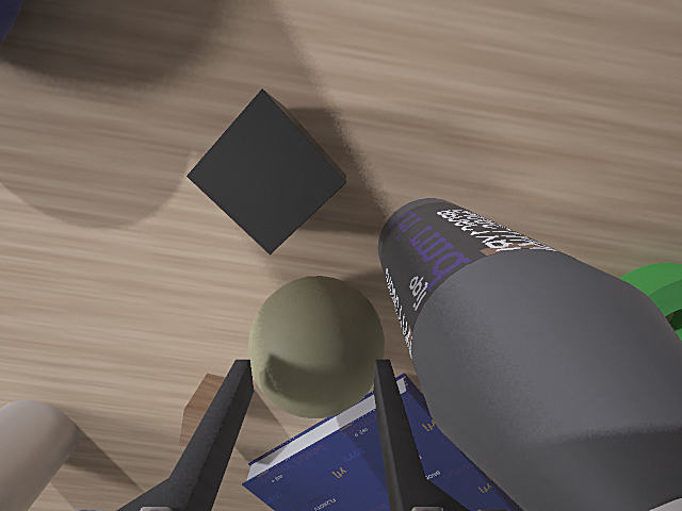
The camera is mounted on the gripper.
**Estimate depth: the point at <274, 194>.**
11.2 cm.

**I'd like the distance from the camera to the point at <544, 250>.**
Roughly 7.0 cm.

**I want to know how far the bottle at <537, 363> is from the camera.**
Somewhere near 4.9 cm.

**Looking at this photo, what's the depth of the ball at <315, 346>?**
Depth: 11.4 cm.

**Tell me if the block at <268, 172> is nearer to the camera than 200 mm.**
Yes

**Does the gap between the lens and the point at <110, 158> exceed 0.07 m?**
Yes

